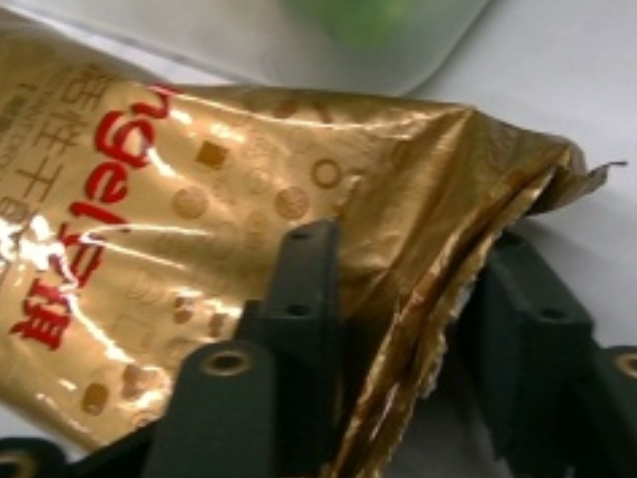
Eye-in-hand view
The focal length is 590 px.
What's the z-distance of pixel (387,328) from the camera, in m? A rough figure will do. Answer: 0.08 meters
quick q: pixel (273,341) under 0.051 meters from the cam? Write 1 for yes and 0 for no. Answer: 0
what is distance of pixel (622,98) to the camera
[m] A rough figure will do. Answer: 0.13 meters
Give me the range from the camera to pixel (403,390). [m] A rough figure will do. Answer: 0.08 meters
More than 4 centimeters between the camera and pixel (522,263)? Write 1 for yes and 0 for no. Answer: 1
